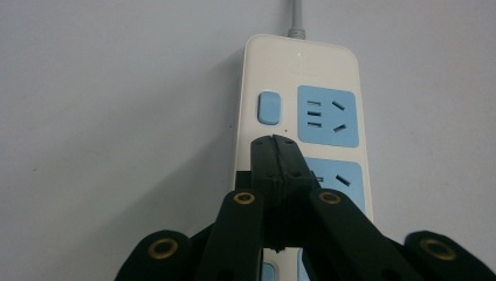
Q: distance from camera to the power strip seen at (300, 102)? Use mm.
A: 143
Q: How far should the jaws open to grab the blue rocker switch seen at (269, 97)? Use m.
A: 0.012
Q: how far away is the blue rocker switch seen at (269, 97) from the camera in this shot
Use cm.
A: 13.8
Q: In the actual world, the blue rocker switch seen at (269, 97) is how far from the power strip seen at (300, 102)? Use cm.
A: 1.8
